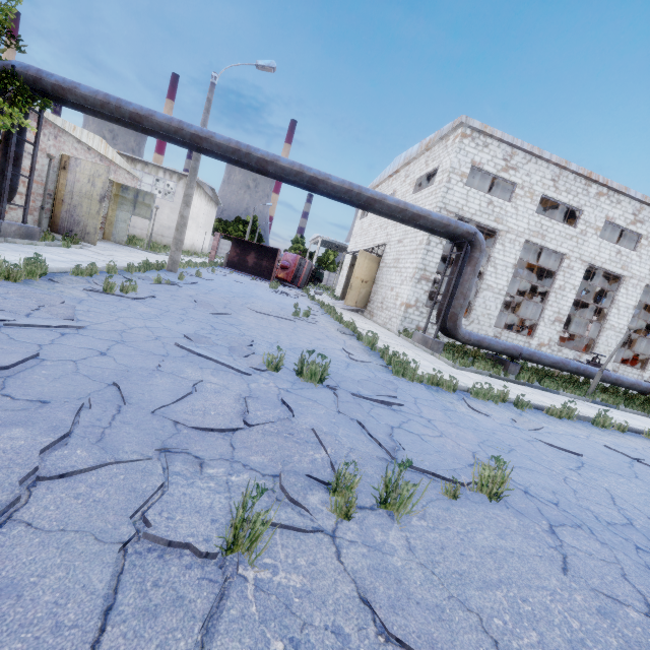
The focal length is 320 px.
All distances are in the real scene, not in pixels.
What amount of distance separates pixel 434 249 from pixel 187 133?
1252cm

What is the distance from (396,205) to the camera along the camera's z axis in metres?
12.1

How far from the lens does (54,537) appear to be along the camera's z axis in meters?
1.68

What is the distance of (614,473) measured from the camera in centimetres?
530

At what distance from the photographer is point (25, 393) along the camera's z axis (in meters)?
2.88

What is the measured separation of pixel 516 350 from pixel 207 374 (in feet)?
45.5

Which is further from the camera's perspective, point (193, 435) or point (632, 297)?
point (632, 297)

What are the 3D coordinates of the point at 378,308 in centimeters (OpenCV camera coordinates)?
(354, -111, 2155)

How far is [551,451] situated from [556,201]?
17.9 metres

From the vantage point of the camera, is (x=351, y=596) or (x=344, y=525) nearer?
(x=351, y=596)

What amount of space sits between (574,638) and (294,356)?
536 cm

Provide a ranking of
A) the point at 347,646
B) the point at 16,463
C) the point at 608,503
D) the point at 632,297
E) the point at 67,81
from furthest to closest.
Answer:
the point at 632,297
the point at 67,81
the point at 608,503
the point at 16,463
the point at 347,646

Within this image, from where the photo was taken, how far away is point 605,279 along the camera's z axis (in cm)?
3894

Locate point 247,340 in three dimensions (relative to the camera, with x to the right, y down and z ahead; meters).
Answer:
(-1.58, 0.32, 6.60)

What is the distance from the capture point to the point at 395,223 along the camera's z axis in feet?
73.7

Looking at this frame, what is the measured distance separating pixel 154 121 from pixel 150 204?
42.2 feet

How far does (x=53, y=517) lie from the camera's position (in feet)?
5.87

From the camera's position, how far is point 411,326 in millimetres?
17953

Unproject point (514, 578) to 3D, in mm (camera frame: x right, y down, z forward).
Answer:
(1338, 1789, 2295)

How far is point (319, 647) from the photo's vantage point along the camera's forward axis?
1548 millimetres

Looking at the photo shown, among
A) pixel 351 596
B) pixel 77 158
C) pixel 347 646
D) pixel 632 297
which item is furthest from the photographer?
pixel 632 297

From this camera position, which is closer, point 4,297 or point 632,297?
point 4,297

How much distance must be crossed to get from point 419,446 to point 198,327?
4.93 metres
